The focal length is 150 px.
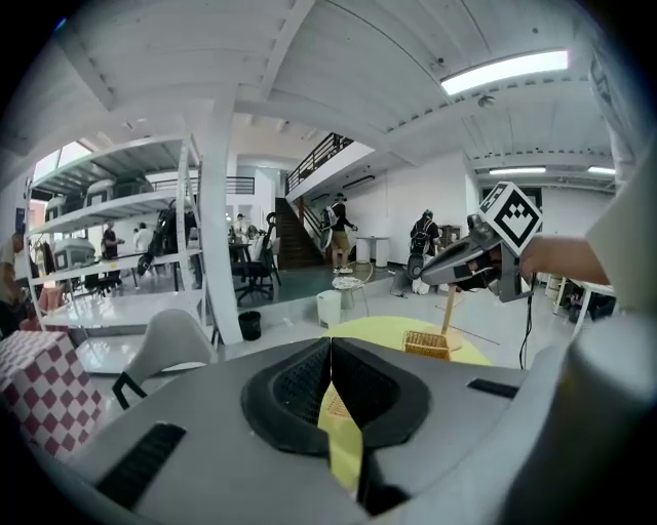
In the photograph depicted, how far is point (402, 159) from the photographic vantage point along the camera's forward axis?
8.555 feet

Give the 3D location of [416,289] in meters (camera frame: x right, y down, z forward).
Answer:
(1.624, 0.544, 2.639)

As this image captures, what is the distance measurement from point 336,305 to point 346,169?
3025 mm

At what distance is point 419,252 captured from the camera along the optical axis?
2.402m

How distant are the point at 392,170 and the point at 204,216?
13.213 ft

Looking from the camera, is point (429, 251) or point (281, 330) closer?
point (281, 330)

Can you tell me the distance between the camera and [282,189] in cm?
710.5

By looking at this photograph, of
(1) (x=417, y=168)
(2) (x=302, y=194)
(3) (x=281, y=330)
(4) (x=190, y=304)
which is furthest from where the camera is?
(2) (x=302, y=194)

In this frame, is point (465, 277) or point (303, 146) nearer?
point (465, 277)

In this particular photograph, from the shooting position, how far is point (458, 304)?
6.876 ft

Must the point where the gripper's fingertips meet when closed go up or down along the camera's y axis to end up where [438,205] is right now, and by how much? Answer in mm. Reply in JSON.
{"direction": "up", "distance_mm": 1181}

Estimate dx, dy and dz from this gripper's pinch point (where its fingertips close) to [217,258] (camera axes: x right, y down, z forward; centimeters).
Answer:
(-107.5, -6.9, 118.4)

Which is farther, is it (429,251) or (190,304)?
(429,251)

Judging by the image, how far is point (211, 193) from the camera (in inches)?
46.49

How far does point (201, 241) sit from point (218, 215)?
0.951 feet

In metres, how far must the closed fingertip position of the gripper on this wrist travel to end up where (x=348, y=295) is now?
2.167

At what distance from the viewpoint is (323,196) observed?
5461 millimetres

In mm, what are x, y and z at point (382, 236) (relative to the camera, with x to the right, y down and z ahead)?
(1431, -652, 4001)

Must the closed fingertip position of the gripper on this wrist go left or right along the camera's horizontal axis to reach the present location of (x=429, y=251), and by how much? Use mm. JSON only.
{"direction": "right", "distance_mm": 1665}

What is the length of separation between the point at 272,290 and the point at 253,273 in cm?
52.4

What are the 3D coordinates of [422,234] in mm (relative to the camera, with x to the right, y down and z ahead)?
(1555, -439, 2335)

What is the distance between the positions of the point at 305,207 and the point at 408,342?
546.1 cm

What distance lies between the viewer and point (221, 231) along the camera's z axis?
1.284 m

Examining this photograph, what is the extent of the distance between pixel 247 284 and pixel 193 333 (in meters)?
1.576

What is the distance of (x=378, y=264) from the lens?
3.832 m

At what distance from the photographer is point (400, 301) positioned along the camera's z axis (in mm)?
2389

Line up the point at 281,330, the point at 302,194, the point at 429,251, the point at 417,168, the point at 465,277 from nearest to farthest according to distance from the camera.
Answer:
the point at 465,277 → the point at 281,330 → the point at 429,251 → the point at 417,168 → the point at 302,194
